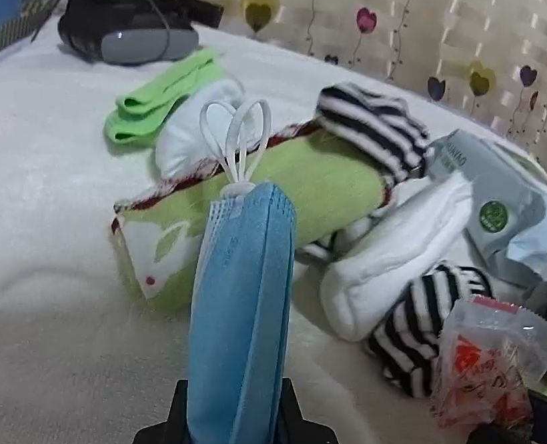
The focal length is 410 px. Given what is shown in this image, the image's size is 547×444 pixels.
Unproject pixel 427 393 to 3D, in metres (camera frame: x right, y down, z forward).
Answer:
(0.070, 0.073, 0.162)

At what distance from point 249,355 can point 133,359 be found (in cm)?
7.1

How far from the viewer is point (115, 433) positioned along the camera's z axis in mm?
116

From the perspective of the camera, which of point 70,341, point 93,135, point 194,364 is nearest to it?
point 194,364

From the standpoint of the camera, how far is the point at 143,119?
236 mm

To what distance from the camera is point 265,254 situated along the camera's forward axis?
10.2 cm

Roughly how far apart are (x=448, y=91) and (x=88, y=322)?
0.787 m

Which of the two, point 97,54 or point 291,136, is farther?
point 97,54

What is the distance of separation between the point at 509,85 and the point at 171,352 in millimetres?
863

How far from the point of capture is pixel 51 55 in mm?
363

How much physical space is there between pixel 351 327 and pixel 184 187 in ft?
0.298

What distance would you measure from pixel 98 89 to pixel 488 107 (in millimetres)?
777

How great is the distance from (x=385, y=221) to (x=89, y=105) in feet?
0.782

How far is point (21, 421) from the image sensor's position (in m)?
0.106

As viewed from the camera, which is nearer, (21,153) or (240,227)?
(240,227)

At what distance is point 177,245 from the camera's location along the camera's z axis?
15.0cm

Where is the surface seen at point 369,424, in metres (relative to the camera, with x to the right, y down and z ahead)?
(0.040, 0.079, 0.148)

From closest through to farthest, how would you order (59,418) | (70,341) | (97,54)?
(59,418), (70,341), (97,54)

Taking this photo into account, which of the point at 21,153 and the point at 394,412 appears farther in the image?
the point at 21,153

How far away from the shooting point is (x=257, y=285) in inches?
3.86

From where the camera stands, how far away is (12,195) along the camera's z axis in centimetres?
18.9

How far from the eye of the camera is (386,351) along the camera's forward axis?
0.548 ft

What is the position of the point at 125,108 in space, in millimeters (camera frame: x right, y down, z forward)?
(-89, -73, 236)
